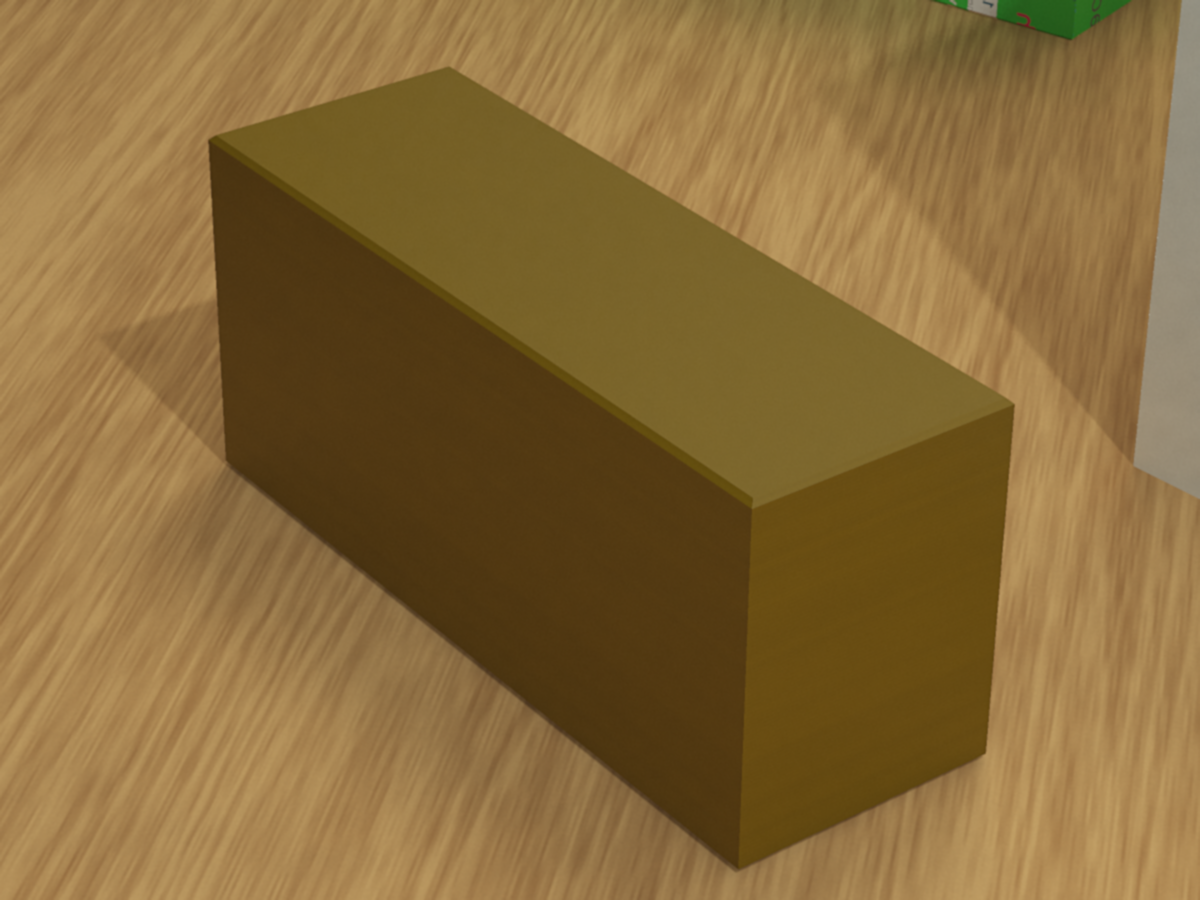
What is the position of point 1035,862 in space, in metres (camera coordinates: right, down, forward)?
(0.061, 0.058, 0.479)

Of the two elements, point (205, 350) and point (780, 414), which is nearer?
point (780, 414)

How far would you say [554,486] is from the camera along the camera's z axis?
1.590ft

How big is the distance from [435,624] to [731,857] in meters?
0.073

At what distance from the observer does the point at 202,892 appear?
472 mm

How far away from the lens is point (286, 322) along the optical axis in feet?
1.759

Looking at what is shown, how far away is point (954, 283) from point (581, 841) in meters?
0.182

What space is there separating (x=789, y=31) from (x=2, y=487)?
23.4cm

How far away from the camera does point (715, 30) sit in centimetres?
72.5

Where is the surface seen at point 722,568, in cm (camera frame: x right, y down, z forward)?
(1.6, 1.6, 45.6)

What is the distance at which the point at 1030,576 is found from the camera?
54.3 centimetres

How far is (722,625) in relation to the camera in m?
0.460

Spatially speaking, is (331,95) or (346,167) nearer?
(346,167)

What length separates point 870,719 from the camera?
0.480 meters

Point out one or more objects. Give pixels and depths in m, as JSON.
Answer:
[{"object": "block", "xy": [614, 454], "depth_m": 0.469}]

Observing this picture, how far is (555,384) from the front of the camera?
1.561 ft

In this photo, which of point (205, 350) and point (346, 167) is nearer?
point (346, 167)

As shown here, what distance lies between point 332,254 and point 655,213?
49mm
